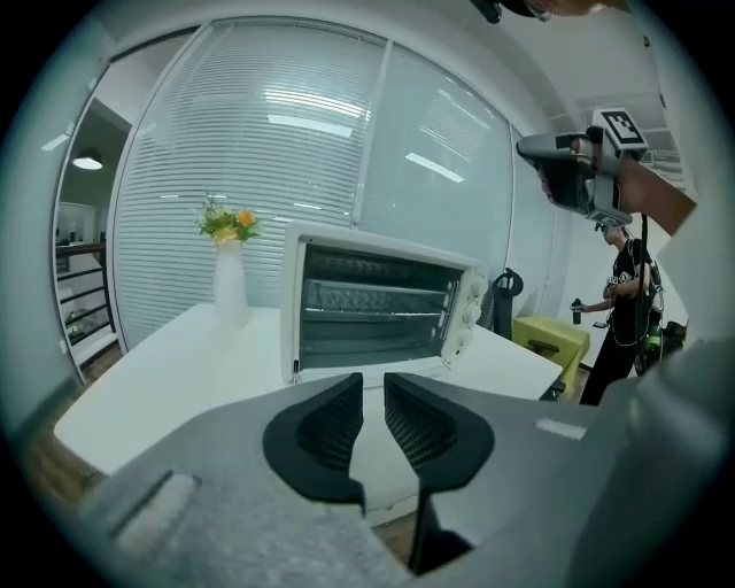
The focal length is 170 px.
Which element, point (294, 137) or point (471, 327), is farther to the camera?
point (294, 137)

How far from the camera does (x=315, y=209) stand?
586 mm

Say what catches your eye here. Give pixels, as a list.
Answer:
- toaster oven [378,304]

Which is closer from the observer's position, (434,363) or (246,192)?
(434,363)

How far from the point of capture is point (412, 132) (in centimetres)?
61.7

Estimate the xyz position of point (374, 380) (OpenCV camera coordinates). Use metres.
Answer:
(0.011, 0.163, 0.297)

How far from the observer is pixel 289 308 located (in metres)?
0.230

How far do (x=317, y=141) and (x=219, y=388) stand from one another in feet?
2.616

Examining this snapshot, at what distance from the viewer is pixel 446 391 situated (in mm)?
75

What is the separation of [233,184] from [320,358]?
0.655 metres

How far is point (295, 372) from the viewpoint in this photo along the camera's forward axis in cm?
26.0

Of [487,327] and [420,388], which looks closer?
[420,388]

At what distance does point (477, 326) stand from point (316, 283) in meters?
0.789

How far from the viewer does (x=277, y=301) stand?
0.611m

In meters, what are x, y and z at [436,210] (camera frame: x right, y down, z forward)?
(0.321, -0.385, 0.745)

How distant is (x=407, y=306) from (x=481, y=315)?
3.134 ft

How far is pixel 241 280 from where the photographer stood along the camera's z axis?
40.0 centimetres

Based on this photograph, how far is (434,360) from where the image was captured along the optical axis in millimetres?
372
